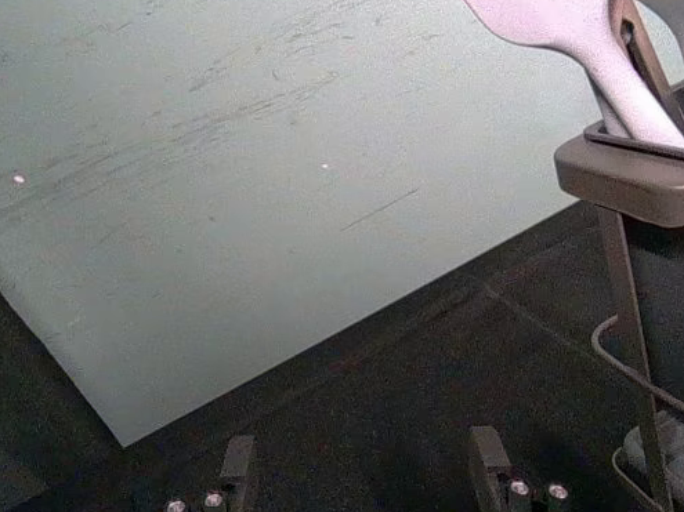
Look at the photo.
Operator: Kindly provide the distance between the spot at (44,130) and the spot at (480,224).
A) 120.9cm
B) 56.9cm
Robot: B
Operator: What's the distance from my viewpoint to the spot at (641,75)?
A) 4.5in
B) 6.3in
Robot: B
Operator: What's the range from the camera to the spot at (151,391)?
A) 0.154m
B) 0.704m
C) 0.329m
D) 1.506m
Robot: B
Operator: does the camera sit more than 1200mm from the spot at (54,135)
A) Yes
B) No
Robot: B
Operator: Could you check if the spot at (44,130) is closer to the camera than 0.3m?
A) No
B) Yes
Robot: A
